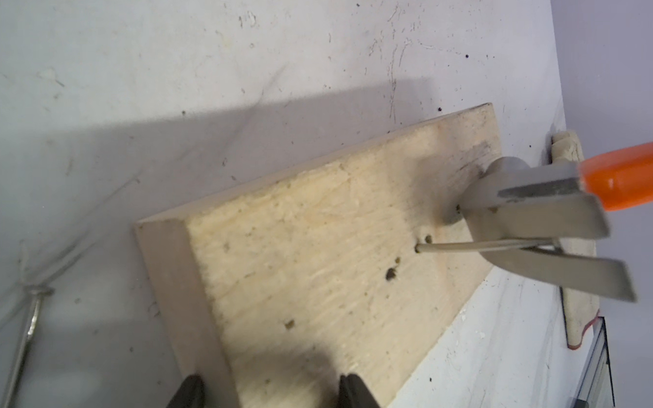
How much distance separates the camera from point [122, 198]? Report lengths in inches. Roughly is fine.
4 inches
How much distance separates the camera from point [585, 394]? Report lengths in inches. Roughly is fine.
20 inches
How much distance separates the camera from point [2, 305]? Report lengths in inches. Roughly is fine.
3 inches
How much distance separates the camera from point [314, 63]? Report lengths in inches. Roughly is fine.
6 inches
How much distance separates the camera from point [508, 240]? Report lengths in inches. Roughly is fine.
6 inches
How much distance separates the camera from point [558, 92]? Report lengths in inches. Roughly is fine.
21 inches
